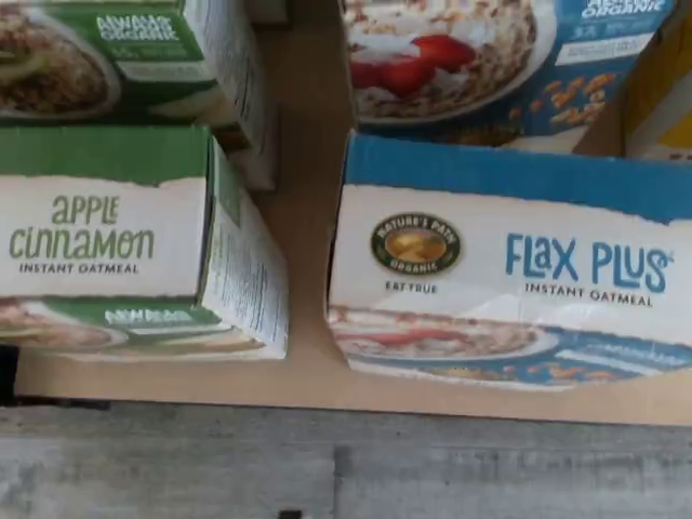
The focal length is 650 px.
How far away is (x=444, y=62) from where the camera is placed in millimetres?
271

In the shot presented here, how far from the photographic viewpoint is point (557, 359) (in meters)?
0.257

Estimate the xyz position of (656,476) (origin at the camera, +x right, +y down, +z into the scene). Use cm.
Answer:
(21.2, 14.4, 46.2)

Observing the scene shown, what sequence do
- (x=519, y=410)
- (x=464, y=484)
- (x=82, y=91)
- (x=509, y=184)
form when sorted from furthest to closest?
(x=464, y=484)
(x=519, y=410)
(x=82, y=91)
(x=509, y=184)

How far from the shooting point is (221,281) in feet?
0.778

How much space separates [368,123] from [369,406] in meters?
0.178

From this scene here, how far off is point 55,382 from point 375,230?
29.4cm

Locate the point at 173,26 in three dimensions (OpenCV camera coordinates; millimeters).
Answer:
(-69, -93, 249)

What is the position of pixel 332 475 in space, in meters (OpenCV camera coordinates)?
(-0.016, 0.147, 0.473)

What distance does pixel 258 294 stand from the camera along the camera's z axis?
0.307 meters

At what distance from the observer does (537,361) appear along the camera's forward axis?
0.268m

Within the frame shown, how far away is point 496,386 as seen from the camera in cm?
38.9

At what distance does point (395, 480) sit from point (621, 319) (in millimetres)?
303

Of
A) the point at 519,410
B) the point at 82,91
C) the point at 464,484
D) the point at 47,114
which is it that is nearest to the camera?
the point at 82,91

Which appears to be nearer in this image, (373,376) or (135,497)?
(373,376)

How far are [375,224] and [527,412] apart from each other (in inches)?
9.32

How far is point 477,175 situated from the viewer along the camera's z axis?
21.7 cm

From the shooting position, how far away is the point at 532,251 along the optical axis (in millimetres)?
209

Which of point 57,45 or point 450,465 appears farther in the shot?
point 450,465

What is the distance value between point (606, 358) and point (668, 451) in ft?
0.920

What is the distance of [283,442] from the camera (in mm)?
479

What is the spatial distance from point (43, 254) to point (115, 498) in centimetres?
32.1

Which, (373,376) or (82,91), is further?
(373,376)
